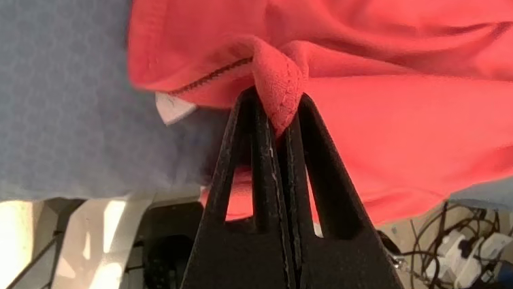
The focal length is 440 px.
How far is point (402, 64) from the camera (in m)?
0.246
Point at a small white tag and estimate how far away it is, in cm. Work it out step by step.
Position in the image: (174, 108)
Edges: (156, 108), (196, 108)
Apparent span = 196 - 156 = 40 px
True span: about 1.8 cm
Depth = focal length * true span / apparent span = 440 * 1.8 / 40 = 19.8 cm
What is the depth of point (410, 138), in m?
0.259
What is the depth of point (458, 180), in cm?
31.1
